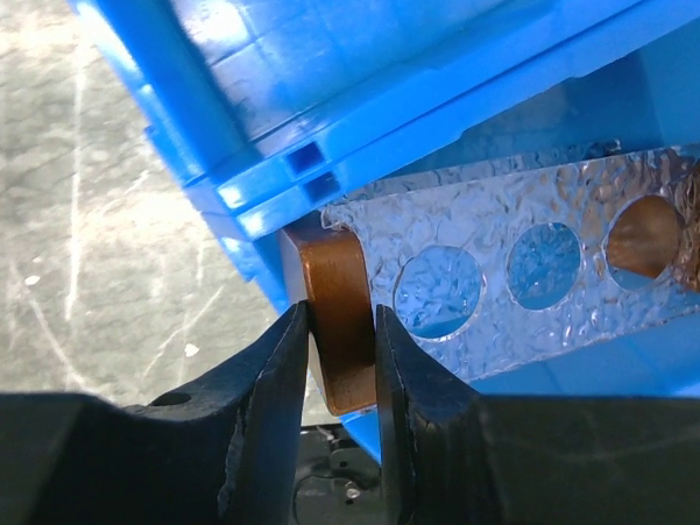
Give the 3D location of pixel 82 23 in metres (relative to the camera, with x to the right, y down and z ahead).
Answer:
(-0.135, -0.121, 0.230)

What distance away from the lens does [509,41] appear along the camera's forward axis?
0.130 m

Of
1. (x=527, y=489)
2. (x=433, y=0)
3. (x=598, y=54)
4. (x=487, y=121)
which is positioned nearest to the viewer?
(x=527, y=489)

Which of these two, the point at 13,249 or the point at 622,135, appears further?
the point at 13,249

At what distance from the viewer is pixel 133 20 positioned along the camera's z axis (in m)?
0.194

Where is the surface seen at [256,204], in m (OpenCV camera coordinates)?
(-0.030, -0.019, 0.149)

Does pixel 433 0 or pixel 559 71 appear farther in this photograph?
pixel 433 0

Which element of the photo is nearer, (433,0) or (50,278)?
(433,0)

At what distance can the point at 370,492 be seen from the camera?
351mm

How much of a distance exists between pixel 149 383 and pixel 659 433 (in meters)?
0.339

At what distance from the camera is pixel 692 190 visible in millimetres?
216

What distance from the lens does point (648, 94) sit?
23.4cm

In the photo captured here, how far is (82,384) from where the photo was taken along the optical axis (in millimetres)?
322

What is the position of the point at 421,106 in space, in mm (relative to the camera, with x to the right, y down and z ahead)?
(22, -47, 138)

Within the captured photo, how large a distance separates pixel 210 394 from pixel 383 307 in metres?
0.069

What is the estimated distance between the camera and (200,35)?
22.9cm

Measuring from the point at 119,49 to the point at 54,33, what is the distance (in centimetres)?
8.0

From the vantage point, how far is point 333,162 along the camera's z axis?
0.473 feet

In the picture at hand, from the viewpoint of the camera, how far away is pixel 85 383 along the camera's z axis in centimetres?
32.2

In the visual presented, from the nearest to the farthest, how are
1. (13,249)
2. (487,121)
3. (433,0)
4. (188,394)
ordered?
(188,394) → (433,0) → (487,121) → (13,249)

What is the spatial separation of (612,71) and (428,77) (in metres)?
0.155

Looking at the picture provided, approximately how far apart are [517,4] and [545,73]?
0.089 metres

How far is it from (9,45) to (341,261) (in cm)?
22.6
